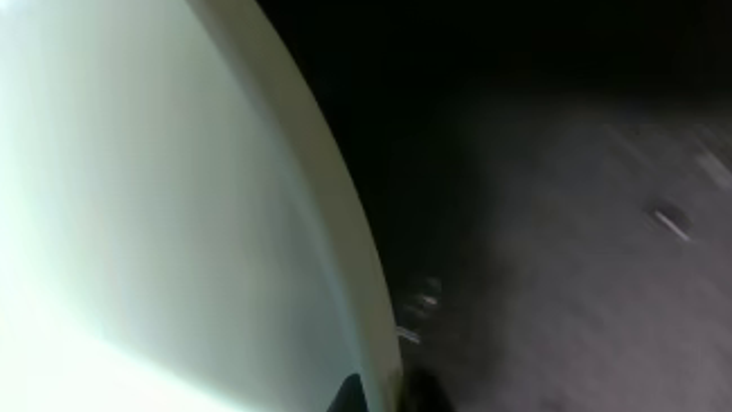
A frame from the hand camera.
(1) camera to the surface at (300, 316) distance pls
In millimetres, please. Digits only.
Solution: 104
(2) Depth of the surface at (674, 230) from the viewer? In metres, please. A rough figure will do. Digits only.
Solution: 0.17
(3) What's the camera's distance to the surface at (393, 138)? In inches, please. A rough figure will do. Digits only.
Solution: 8
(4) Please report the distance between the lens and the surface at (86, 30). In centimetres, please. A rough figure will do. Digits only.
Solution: 11
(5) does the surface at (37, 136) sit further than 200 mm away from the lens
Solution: No.
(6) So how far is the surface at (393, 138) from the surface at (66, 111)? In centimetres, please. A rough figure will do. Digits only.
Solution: 10
